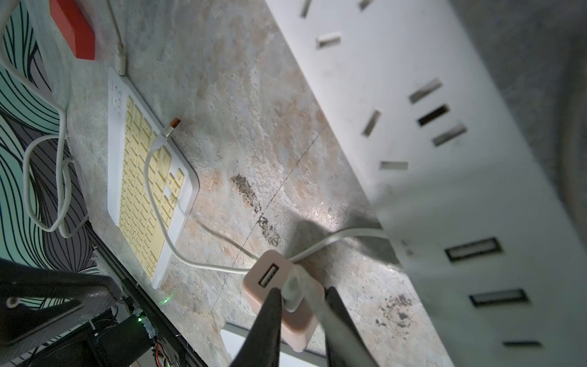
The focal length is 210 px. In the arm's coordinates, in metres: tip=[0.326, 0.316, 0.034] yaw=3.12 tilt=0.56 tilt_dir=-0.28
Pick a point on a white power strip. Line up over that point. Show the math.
White power strip: pixel (449, 173)
Spot straight below the gripper: (300, 298)
Offset right in the picture ≈ 0.045 m
Offset up in the picture ≈ 0.063 m
Picture right, in the arm's axes = (cos(yaw), sin(yaw)) = (cos(3.12), sin(3.12)) = (-1.000, 0.022)
Picture up, in the arm's axes = (-sin(yaw), cos(yaw)) = (-0.022, -1.000)
Move = offset right × picture right + offset up × picture up = 0.045 × (-1.000, 0.022) + 0.063 × (-0.022, -1.000) = (-0.046, -0.062) m
New position = tip + move = (0.326, 0.316) + (-0.046, -0.062) = (0.280, 0.254) m
Length of the move = √((-0.046)² + (-0.062)²) = 0.077 m
Lined up already (within 0.02 m)? 0.077 ≥ 0.02, so no
